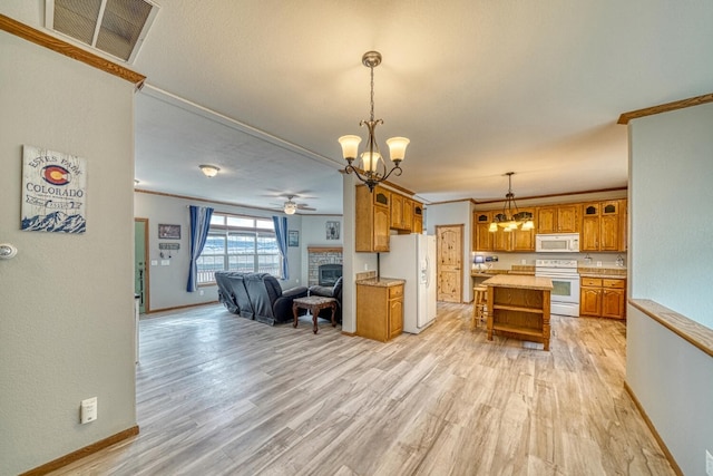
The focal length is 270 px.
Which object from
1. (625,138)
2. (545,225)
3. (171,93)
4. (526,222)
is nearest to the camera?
(171,93)

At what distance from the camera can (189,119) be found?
9.05 ft

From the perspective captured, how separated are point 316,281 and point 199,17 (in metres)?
8.66

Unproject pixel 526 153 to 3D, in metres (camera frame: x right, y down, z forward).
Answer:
(2.29, -1.14, 3.71)

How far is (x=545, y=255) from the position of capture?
21.6 ft

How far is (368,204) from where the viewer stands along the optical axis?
4477 mm

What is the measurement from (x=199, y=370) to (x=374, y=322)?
2419 millimetres

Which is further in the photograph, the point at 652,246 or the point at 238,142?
the point at 238,142

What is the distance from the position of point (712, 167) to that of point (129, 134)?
15.6 ft

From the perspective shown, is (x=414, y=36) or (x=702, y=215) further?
(x=702, y=215)

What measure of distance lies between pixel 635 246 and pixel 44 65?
4.77m

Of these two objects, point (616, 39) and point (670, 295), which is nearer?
point (616, 39)

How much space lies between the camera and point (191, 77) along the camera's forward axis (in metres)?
2.08

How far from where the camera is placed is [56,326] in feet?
5.67

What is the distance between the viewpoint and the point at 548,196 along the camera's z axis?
6586 mm

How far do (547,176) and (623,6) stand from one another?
397 centimetres

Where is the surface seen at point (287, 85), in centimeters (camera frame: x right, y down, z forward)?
(-54, -120, 217)

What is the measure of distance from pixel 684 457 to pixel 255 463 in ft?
8.80

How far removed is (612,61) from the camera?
1889mm

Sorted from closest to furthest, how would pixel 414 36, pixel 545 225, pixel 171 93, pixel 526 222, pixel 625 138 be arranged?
pixel 414 36
pixel 171 93
pixel 625 138
pixel 526 222
pixel 545 225

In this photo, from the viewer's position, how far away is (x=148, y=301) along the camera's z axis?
606cm

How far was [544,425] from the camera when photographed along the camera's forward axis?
2.25 m

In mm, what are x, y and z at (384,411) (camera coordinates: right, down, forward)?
(252, 1543, 2441)
